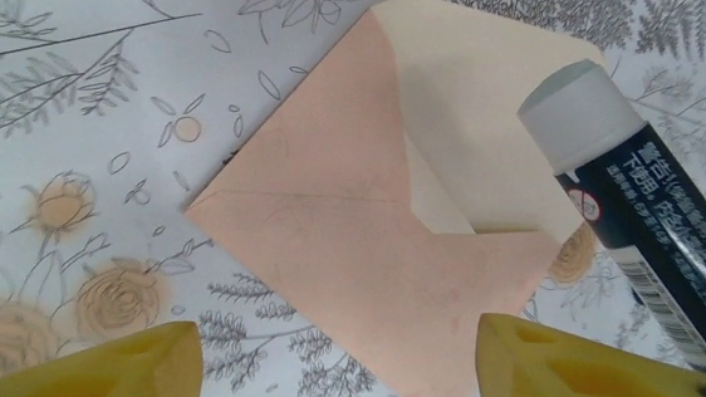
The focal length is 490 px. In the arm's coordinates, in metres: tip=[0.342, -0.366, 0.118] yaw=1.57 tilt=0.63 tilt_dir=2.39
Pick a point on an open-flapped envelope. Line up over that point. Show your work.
Open-flapped envelope: pixel (347, 239)
Where the gripper would land: (217, 255)
Offset right in the picture ≈ 0.052 m
Offset up in the picture ≈ 0.003 m
Picture right, in the arm's axes = (cos(yaw), sin(yaw)) = (cos(1.57), sin(1.57)) = (0.001, 1.000)
Picture up, in the arm's axes = (-sin(yaw), cos(yaw)) = (-1.000, 0.001)
Move = offset right · picture right + offset up · picture up = 0.052 · (0.001, 1.000) + 0.003 · (-1.000, 0.001) = (-0.003, 0.052) m
Goal = tip + move = (0.342, -0.366) + (-0.003, 0.052) = (0.339, -0.314) m
Distance to move = √((-0.003)² + 0.052²) = 0.052 m
Lined up already (within 0.02 m)? 0.052 ≥ 0.02, so no
